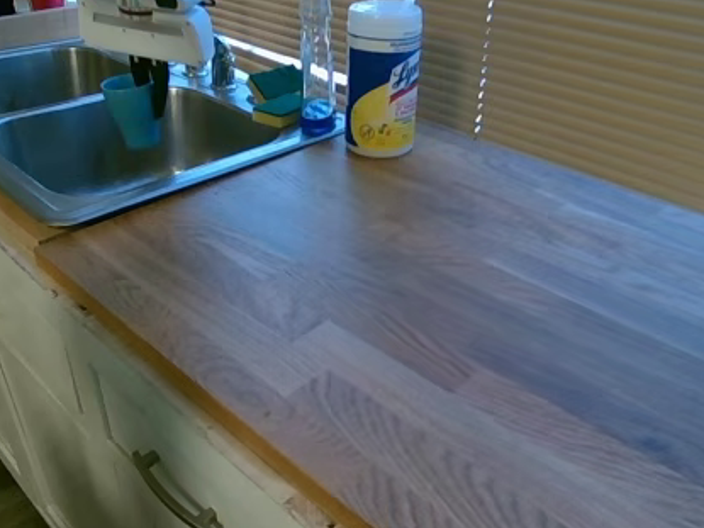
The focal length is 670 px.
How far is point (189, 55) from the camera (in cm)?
92.9
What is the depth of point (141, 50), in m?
0.951
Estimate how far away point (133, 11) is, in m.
0.905
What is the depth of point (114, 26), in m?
0.944
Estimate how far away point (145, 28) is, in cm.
93.1
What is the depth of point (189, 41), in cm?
91.6
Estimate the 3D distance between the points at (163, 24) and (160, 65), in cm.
6.5
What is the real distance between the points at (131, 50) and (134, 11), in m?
0.069
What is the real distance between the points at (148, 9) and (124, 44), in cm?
7.9
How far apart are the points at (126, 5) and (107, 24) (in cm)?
7.3
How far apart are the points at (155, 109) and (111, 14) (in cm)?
14.5
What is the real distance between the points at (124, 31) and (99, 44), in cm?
5.5
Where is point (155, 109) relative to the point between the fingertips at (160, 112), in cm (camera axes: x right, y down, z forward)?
-0.4, -0.2, -1.4
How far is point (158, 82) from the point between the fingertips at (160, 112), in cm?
5.8
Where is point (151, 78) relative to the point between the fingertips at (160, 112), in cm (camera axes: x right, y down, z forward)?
-0.2, -4.1, -4.2
